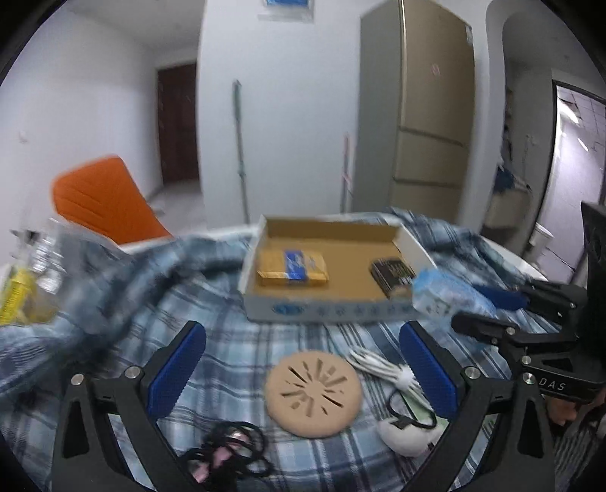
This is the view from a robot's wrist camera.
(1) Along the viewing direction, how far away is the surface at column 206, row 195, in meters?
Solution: roughly 1.295 m
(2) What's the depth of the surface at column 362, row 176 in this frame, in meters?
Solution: roughly 1.325 m
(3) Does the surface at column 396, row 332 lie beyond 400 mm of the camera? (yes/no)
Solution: no
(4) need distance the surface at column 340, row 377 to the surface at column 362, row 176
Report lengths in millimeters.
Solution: roughly 1330 mm
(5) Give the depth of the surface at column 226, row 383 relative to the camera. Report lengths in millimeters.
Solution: roughly 173 mm
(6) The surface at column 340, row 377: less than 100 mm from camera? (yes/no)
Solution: no
